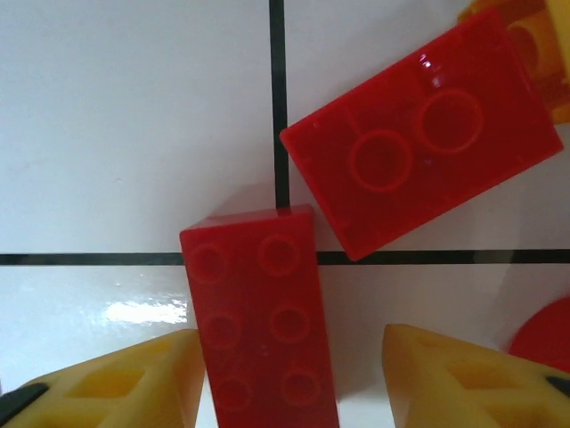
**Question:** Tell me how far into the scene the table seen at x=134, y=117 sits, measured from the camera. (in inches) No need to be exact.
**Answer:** Roughly 4 in

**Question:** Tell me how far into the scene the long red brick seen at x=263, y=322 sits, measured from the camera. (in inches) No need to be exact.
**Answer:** Roughly 3 in

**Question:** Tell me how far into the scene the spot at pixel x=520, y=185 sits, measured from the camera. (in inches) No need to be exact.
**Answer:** Roughly 4 in

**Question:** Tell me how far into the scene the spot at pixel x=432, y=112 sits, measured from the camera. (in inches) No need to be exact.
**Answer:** Roughly 3 in

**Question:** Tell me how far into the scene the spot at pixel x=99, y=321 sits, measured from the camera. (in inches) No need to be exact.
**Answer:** Roughly 4 in

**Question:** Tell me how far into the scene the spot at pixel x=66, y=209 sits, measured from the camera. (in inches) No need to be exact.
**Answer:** Roughly 4 in

